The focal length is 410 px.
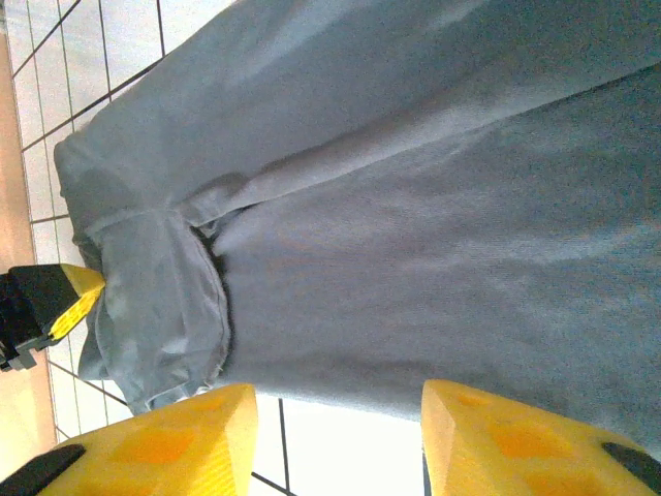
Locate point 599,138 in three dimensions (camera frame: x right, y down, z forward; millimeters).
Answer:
(88, -37, 132)

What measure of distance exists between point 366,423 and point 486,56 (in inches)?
6.96

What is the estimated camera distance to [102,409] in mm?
461

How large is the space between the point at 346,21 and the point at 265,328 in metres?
0.174

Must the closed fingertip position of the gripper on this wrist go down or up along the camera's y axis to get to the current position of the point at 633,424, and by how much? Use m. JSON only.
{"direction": "down", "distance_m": 0.022}

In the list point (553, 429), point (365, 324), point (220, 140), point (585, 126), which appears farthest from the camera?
point (220, 140)

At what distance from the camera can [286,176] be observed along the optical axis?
0.224 m

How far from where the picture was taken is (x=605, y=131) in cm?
13.1

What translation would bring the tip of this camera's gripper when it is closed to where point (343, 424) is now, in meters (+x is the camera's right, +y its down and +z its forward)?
(0.005, 0.059, 0.128)

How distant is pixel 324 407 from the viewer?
230mm

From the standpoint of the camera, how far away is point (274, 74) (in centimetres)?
22.5

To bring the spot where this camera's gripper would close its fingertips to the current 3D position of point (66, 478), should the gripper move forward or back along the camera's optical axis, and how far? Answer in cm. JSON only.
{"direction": "back", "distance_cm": 3.7}

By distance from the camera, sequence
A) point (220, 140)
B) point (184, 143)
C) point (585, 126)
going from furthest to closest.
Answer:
1. point (184, 143)
2. point (220, 140)
3. point (585, 126)

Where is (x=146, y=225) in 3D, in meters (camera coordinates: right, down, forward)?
(-0.148, -0.021, 0.327)

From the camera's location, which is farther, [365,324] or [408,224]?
[365,324]

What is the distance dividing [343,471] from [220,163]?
199 millimetres

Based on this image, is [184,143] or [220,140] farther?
[184,143]

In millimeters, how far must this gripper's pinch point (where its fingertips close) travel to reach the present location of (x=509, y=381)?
96

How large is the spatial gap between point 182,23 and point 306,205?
0.174 meters

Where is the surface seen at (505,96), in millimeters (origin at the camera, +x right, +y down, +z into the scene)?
(64, -57, 149)

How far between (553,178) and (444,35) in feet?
0.234

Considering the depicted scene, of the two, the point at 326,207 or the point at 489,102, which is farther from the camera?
the point at 326,207

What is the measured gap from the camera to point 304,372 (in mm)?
234

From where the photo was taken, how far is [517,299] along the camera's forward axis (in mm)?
153

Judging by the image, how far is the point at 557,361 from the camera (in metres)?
0.147

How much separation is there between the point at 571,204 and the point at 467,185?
3.8cm

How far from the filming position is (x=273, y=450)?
0.865 ft
